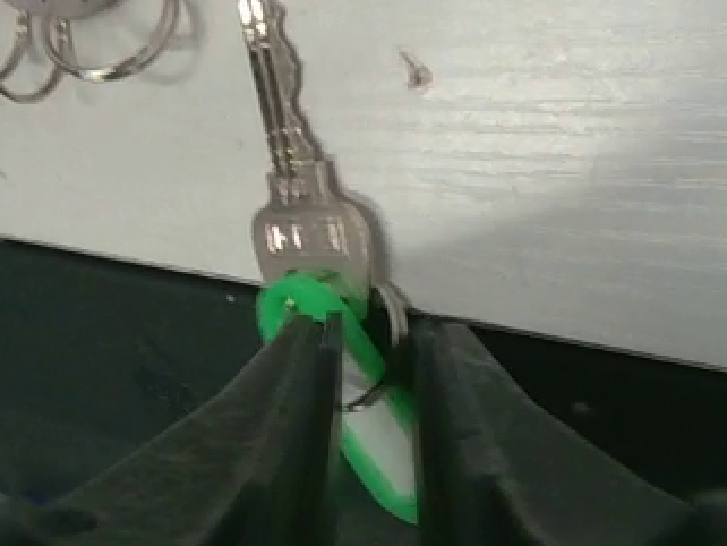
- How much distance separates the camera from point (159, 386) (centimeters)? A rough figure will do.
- 19 centimetres
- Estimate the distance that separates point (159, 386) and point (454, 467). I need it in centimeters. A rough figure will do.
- 11 centimetres
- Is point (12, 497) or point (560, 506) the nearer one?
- point (560, 506)
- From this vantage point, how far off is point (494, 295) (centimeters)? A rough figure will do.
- 14 centimetres
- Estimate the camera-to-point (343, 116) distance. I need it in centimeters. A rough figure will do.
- 15 centimetres
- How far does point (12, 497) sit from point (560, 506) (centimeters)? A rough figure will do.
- 18 centimetres
